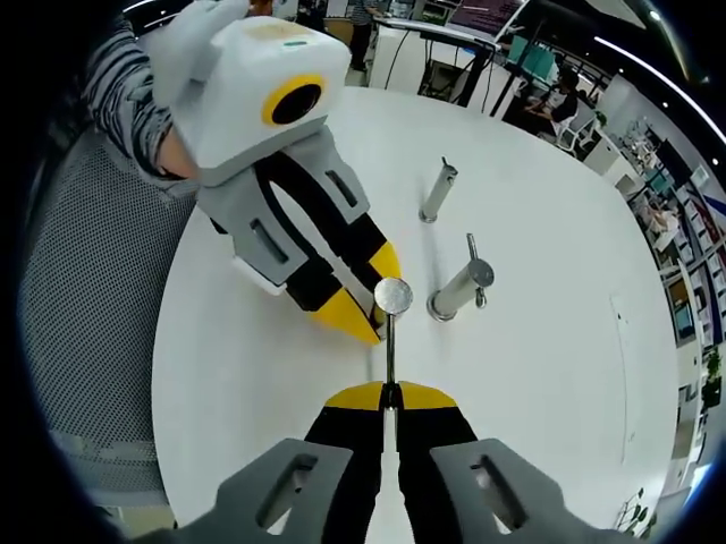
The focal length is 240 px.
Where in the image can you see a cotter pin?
[389, 355]

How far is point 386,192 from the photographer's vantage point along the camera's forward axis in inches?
9.39

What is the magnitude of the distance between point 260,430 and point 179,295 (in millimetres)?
131

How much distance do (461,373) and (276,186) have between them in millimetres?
245

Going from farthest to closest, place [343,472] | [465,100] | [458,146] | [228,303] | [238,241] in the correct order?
[465,100] → [458,146] → [228,303] → [238,241] → [343,472]

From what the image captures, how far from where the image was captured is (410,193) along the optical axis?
0.24 metres

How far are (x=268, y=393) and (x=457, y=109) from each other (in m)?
0.56

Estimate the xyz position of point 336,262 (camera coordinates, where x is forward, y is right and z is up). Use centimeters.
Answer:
(19.3, -3.4, 1.2)

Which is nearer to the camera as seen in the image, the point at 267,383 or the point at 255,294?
the point at 267,383

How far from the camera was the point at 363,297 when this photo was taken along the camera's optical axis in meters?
0.18

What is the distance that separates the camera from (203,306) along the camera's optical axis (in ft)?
0.51

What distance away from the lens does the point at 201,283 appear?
0.16 m

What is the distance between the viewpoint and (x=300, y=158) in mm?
115

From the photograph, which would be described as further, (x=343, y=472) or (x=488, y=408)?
(x=488, y=408)

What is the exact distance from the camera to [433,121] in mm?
341

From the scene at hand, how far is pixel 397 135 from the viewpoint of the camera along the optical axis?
0.975ft

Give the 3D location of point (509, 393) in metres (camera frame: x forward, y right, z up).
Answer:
(0.166, 0.112, -0.100)

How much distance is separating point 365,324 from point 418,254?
0.333 ft
